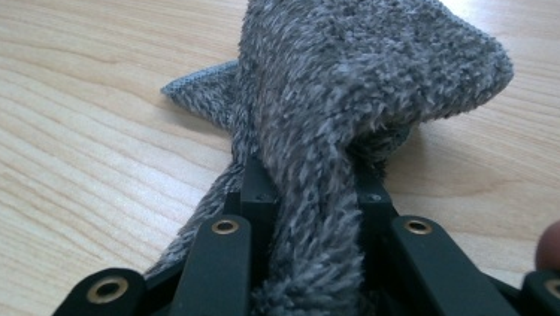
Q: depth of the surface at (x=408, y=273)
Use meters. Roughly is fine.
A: 0.06 metres
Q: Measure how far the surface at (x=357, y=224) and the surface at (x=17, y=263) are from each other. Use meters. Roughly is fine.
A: 0.12 metres
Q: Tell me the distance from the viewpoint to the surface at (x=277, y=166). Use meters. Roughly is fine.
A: 0.08 metres
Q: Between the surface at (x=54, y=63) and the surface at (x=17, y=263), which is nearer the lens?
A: the surface at (x=17, y=263)
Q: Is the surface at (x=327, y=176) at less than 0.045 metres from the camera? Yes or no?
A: no
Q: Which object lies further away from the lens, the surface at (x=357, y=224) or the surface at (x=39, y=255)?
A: the surface at (x=39, y=255)
